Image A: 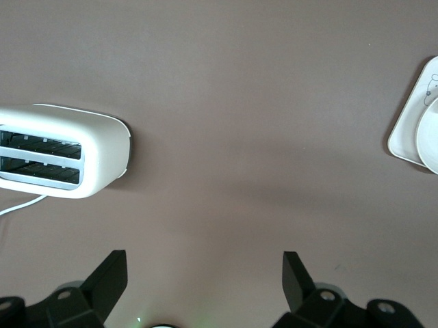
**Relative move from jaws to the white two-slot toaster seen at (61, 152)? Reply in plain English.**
10 inches left, 2 inches up and 12 inches forward, gripper frame.

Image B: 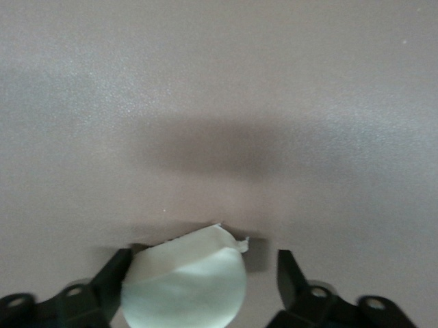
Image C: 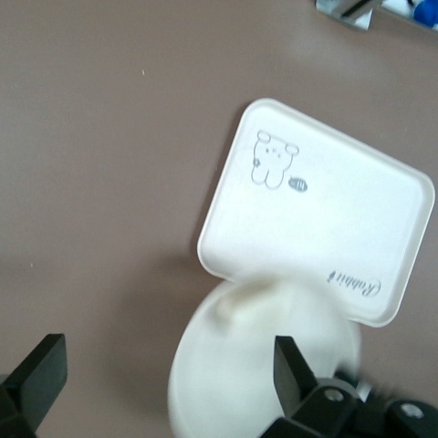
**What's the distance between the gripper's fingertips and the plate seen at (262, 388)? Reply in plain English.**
approx 6 inches

